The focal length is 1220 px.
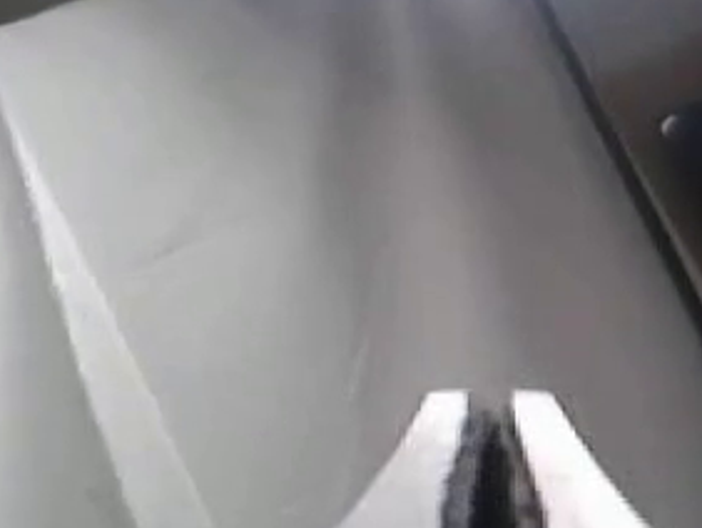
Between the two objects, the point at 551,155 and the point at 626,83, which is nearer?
the point at 551,155

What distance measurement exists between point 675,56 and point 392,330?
2873mm

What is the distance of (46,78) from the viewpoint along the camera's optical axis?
122.6cm

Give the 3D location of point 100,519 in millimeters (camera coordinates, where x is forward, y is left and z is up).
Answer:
(1070, 207, -212)

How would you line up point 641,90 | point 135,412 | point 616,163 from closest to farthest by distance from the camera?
point 135,412
point 616,163
point 641,90

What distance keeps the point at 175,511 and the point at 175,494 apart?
1.5cm

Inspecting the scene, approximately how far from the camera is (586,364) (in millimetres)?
1127

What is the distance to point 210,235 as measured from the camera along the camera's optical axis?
1159mm

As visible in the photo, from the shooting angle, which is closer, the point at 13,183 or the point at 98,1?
the point at 13,183

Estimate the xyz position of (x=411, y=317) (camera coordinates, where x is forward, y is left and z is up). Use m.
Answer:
(1.134, -0.056, -0.049)

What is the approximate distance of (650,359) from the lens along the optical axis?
112.8cm

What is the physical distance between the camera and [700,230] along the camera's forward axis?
11.266 ft

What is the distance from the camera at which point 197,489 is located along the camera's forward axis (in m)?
1.087

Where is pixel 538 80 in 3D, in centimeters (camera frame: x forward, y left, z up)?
(122.7, -19.0, 18.6)

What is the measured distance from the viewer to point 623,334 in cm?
113.4

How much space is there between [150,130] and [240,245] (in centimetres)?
15.0

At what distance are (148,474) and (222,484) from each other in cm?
6.3

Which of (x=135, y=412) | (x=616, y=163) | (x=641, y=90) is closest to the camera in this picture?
(x=135, y=412)

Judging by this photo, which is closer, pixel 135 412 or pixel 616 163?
pixel 135 412

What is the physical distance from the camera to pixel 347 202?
1.171 m

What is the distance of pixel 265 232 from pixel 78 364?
0.659ft

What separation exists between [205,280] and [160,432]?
14.1cm

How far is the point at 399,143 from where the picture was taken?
3.920 ft
